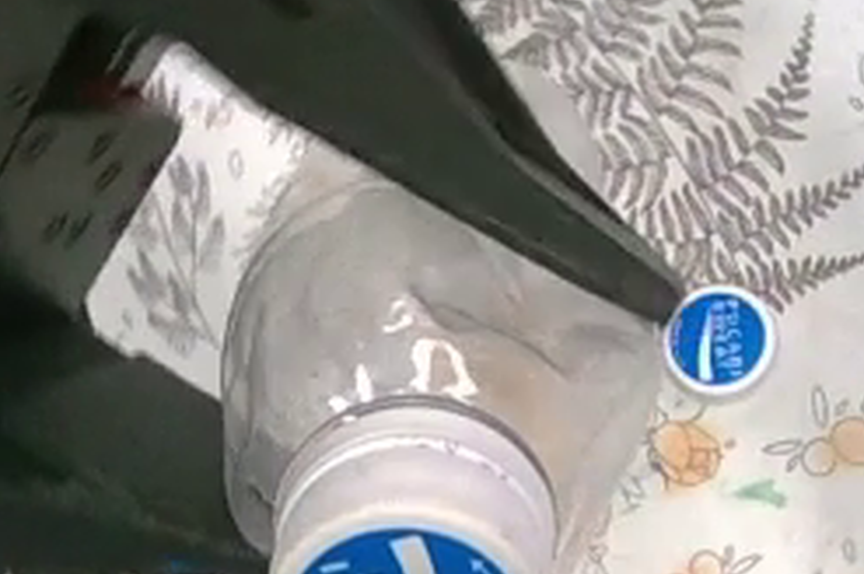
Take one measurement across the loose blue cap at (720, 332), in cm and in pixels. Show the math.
Real size ~ 2.8 cm
Opposite edges: (720, 288), (720, 397)
Size in pixels = 397 - 288 = 109 px
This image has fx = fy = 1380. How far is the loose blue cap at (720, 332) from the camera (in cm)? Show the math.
Distance from the camera = focal length * real size / size in pixels = 1380 * 2.8 / 109 = 35.4 cm
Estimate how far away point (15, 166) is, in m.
0.179
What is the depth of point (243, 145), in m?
0.418
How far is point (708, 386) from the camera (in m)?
0.357
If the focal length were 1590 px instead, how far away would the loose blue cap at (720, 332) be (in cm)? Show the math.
Distance from the camera = focal length * real size / size in pixels = 1590 * 2.8 / 109 = 40.8 cm
